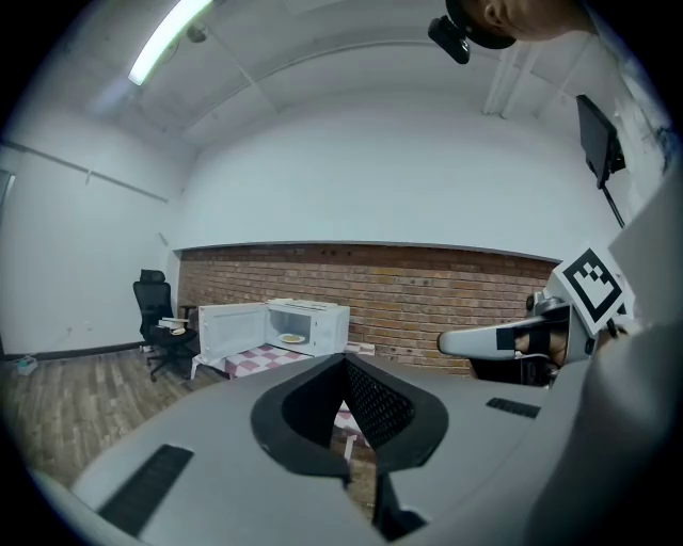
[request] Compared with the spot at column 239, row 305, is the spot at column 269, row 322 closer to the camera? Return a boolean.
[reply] false
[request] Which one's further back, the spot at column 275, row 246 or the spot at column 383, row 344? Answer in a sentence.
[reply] Of the spot at column 275, row 246 and the spot at column 383, row 344, the camera is farther from the spot at column 275, row 246.
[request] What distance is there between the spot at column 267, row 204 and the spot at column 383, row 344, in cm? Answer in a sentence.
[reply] Measured in 3D, the distance from the spot at column 267, row 204 to the spot at column 383, row 344 is 140.0 cm.
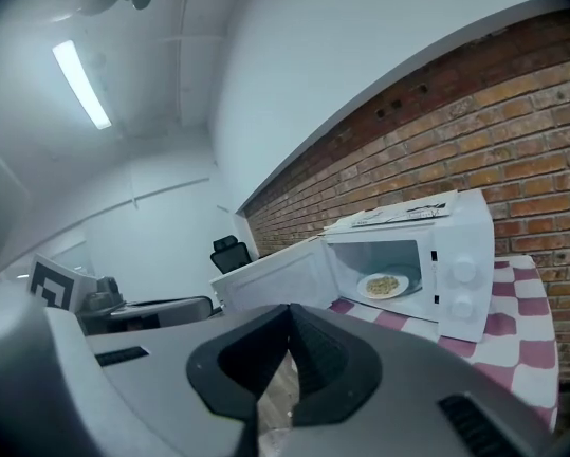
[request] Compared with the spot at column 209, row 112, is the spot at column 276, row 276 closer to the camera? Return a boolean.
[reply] true
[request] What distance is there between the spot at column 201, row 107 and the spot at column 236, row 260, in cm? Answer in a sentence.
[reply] Measured in 3D, the distance from the spot at column 201, row 107 to the spot at column 236, row 260 is 238.7 cm.
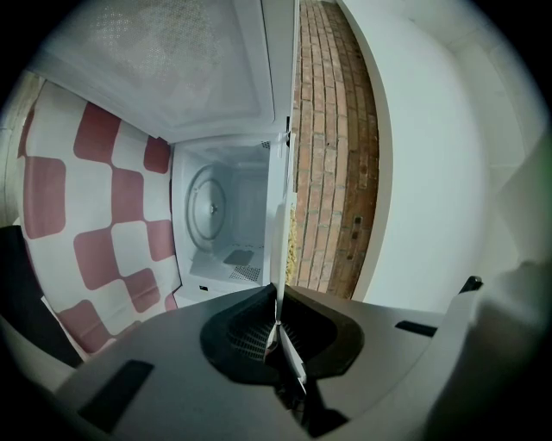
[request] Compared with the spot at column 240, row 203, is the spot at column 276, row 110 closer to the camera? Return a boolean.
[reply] true
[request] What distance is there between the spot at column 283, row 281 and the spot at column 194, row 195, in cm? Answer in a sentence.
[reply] Measured in 3D, the distance from the spot at column 283, row 281 to the spot at column 194, row 195 is 28.0 cm.
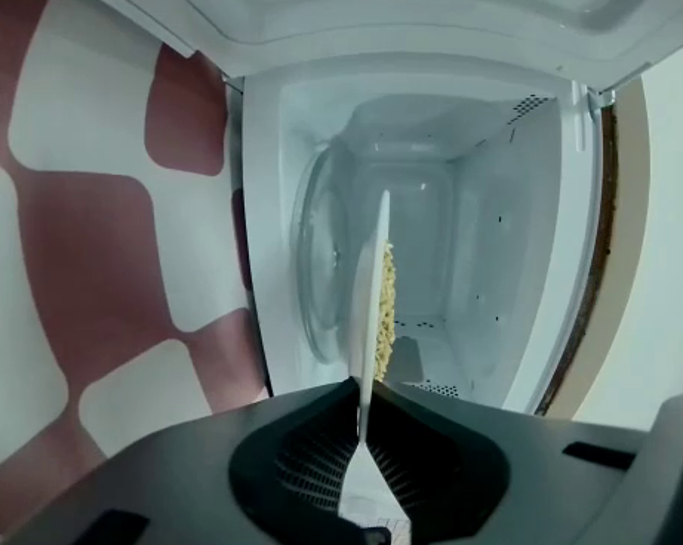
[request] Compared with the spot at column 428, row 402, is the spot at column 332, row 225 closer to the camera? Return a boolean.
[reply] false
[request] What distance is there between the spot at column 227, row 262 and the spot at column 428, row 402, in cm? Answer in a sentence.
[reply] Measured in 3D, the distance from the spot at column 227, row 262 to the spot at column 428, row 402 is 14.5 cm.
